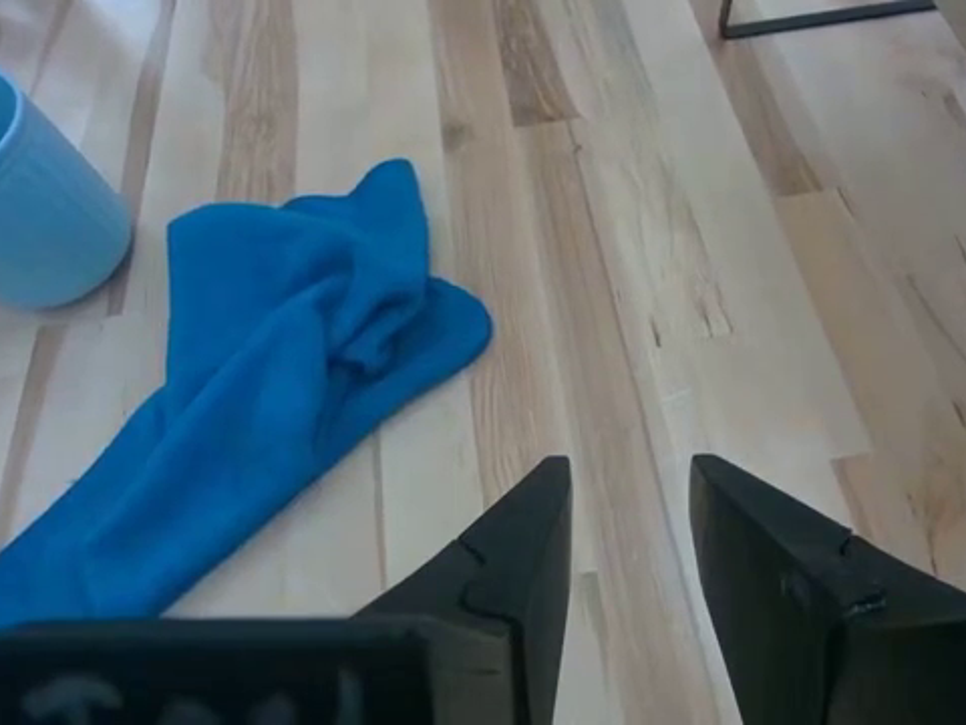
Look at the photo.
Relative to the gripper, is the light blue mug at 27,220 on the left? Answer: yes
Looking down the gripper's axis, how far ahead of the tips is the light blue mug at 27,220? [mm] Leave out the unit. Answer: 205
